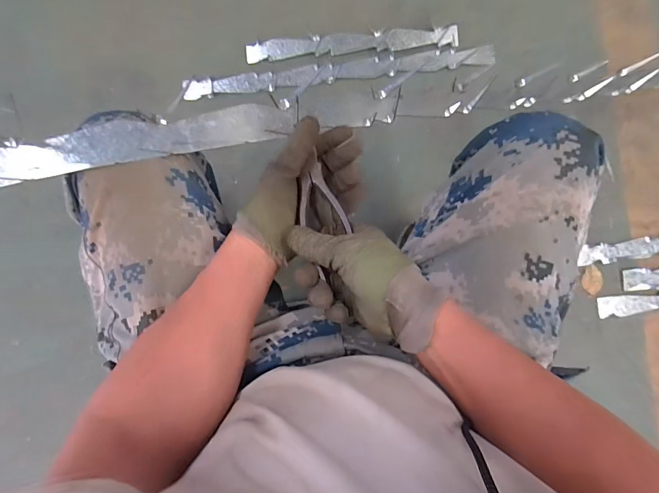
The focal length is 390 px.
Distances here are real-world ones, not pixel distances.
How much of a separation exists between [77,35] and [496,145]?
82.8 centimetres

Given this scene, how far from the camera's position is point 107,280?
0.383 meters

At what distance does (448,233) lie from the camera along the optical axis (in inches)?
17.76

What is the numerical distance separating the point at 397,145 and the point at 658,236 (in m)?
0.581

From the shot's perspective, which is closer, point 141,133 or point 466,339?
point 466,339

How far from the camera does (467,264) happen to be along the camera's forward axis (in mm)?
431

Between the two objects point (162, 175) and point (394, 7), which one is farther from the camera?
point (394, 7)

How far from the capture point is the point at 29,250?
0.896 meters

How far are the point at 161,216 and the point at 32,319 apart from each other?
0.696 metres

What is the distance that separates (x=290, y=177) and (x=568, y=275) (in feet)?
1.025

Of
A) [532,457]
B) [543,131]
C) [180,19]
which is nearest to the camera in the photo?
[532,457]

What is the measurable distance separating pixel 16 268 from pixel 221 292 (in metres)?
0.828

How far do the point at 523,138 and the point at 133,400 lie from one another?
45.1 cm

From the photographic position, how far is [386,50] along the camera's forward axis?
82.0 cm

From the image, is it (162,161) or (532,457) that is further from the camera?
(162,161)

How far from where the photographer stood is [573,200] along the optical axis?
421 mm

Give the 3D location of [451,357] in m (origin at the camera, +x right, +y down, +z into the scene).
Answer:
(0.098, 0.090, 0.323)

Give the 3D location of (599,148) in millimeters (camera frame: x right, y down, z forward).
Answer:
(297, -109, 447)

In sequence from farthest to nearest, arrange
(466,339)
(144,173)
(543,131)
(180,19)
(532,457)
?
(180,19) > (543,131) > (144,173) > (466,339) > (532,457)

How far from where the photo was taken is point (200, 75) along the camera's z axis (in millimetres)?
819

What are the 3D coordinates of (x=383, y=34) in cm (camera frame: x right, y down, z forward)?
(11.2, -44.4, 82.2)

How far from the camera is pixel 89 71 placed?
2.580 ft

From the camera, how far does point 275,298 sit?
1.518 ft
